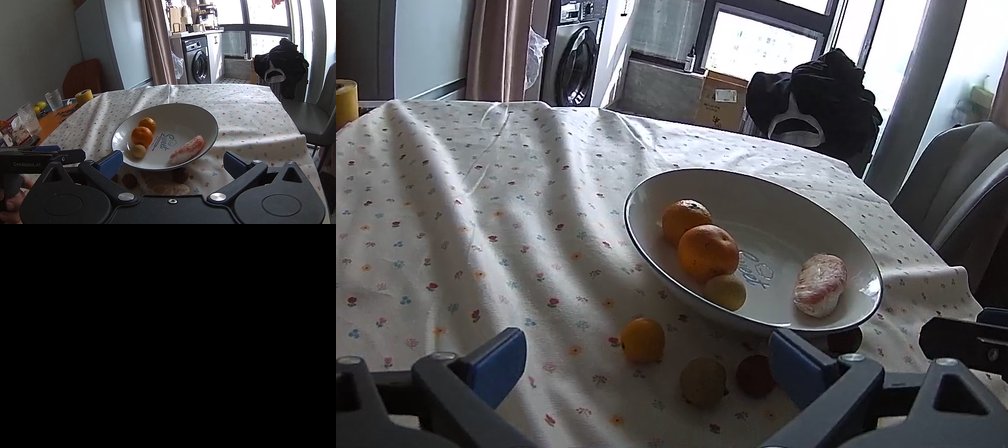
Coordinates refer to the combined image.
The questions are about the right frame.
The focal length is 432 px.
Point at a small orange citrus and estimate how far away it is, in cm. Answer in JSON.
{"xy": [642, 339], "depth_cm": 23.6}
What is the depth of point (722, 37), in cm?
274.9
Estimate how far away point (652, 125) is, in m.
0.588
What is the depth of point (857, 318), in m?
0.261
